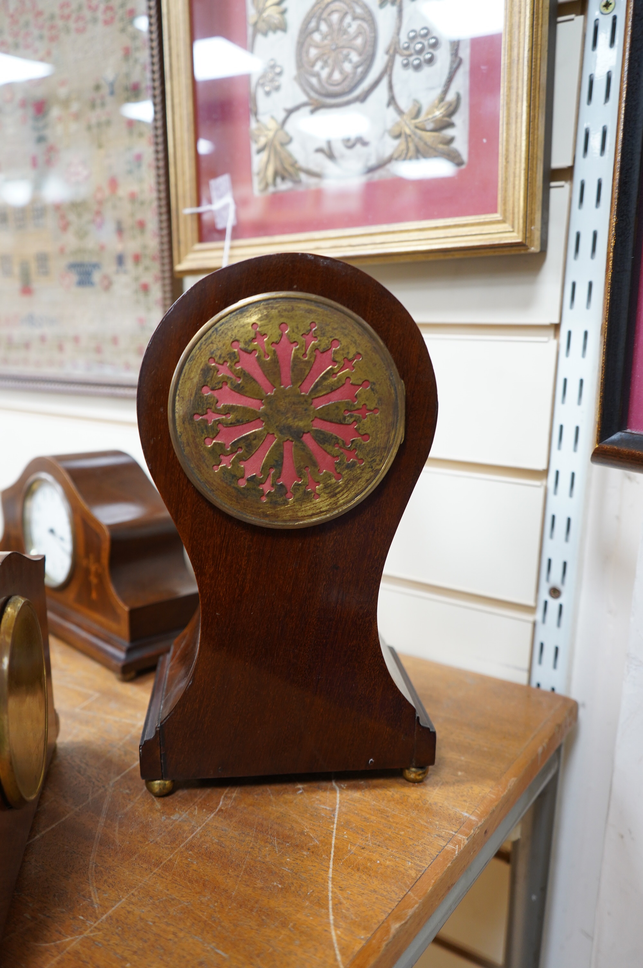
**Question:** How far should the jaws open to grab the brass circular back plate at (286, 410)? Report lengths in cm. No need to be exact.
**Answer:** 10 centimetres

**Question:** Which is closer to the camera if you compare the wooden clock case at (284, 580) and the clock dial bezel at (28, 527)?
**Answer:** the wooden clock case

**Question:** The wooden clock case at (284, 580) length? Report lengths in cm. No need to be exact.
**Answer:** 24 centimetres

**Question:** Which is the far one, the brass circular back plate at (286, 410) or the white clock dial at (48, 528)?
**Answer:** the white clock dial

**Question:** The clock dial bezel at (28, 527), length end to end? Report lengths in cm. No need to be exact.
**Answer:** 8 centimetres

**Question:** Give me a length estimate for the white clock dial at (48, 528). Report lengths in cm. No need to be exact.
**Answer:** 7 centimetres

